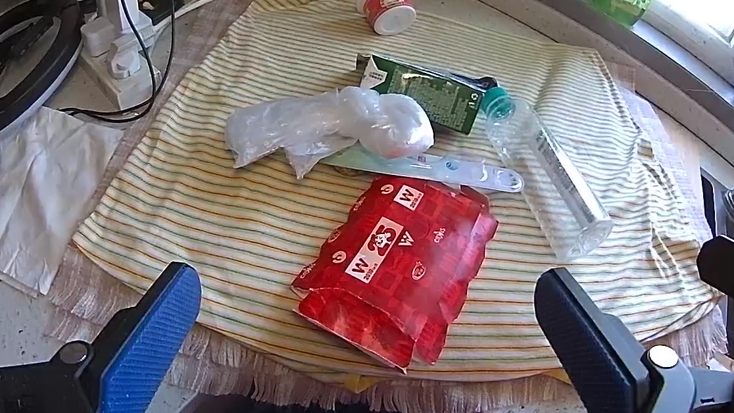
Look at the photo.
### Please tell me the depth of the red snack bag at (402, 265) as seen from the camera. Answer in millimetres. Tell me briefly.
The camera sees the red snack bag at (402, 265) at a depth of 264 mm.

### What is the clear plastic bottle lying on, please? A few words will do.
A striped cloth

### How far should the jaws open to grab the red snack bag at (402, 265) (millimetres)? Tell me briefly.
The true width of the red snack bag at (402, 265) is 103 mm.

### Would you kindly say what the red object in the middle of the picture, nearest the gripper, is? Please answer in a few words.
A crumpled red packet

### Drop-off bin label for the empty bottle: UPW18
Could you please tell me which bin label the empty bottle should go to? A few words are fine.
UPW18

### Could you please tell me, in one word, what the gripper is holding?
Nothing

